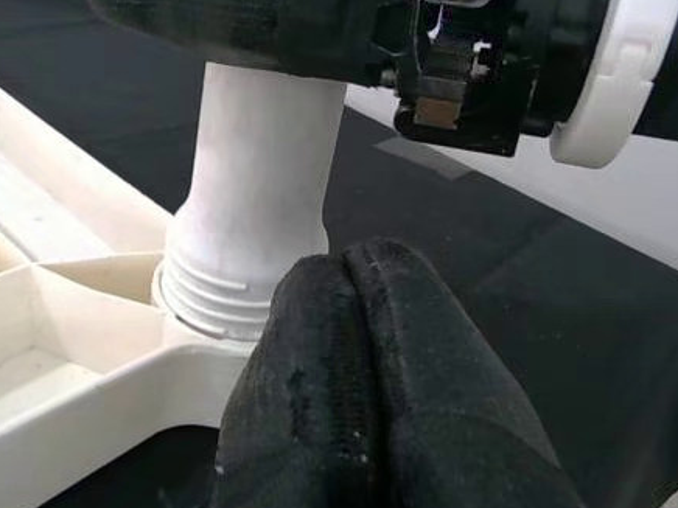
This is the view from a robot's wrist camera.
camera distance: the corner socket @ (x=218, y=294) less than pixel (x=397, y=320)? no
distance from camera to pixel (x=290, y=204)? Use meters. I'd estimate 0.145 meters.
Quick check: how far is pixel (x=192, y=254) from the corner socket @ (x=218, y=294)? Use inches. roughly 0.5 inches
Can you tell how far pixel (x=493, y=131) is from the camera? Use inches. The depth is 4.5 inches.
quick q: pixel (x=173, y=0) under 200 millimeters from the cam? yes
